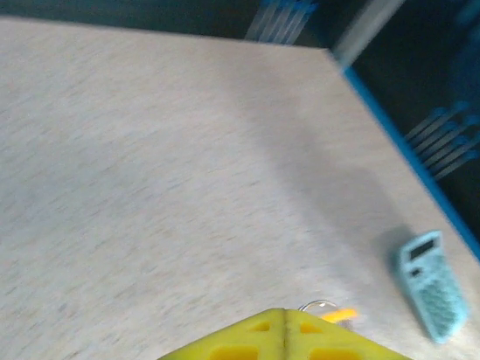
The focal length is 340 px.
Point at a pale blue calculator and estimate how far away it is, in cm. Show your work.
Pixel: (428, 282)
Edges: (413, 239), (448, 337)
Size in pixels = sqrt((448 - 413)**2 + (337 - 239)**2) = 104 px
Physical size ~ 14.7 cm
Depth = focal length * physical size / size in pixels = 340 * 14.7 / 104 = 48.1 cm
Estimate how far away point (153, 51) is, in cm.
48.6
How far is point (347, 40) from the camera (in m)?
0.776
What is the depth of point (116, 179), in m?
0.359
